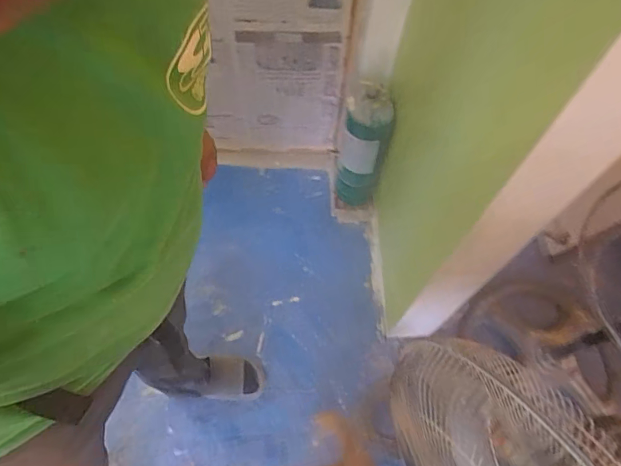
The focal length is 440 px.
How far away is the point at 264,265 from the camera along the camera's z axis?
143.9cm

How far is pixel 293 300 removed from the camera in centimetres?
137.8

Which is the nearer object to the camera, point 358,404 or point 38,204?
point 38,204

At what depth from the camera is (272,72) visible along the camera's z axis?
1303mm

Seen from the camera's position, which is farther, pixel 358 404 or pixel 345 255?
pixel 345 255

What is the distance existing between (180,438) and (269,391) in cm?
26.3

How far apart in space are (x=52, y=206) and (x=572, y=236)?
1545mm

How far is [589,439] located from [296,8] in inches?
43.63

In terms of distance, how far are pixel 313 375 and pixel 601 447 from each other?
36.83 inches

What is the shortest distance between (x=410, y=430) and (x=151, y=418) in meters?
0.86

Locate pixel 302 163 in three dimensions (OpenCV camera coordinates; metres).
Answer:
(-0.029, -0.256, 1.604)

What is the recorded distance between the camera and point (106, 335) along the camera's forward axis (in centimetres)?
35.6

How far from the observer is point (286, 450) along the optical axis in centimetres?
117.0

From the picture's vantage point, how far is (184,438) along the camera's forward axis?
1.16 metres

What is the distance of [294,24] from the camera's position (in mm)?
1177

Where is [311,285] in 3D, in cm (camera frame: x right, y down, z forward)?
(0.2, 17.0, 141.3)

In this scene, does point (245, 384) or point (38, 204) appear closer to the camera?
point (38, 204)

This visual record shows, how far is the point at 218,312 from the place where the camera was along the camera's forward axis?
4.339 feet

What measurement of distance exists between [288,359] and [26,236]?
114.6 centimetres

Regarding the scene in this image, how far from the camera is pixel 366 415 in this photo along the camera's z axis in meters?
1.21

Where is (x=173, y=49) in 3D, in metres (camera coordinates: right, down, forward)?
(-0.088, -0.118, 0.280)

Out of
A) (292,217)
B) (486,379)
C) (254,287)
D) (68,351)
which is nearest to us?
(68,351)

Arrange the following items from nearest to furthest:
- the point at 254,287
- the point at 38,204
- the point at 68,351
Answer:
the point at 38,204 < the point at 68,351 < the point at 254,287
